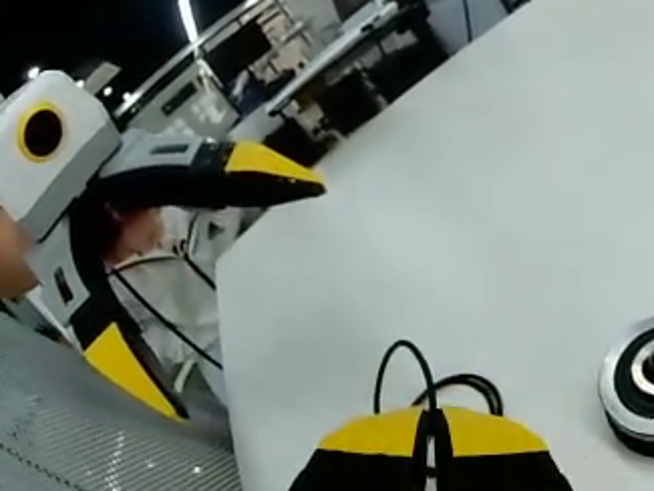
Which one's further back, the spot at pixel [327, 29] or the spot at pixel [630, 361]?
The spot at pixel [327, 29].
Next: the spot at pixel [620, 53] or the spot at pixel [644, 371], which is closer to the camera?
The spot at pixel [644, 371].
Camera-to-spot at pixel [371, 159] range?
43.6cm.
Length of the straight line joining the spot at pixel [644, 371] and the spot at pixel [620, 53]?
29.3cm.
which of the spot at pixel [393, 381] and the spot at pixel [636, 339] does the camera see from farther away
The spot at pixel [393, 381].
Tell me how far it is between the spot at pixel [371, 159] and the spot at pixel [393, 381].
28.9cm.
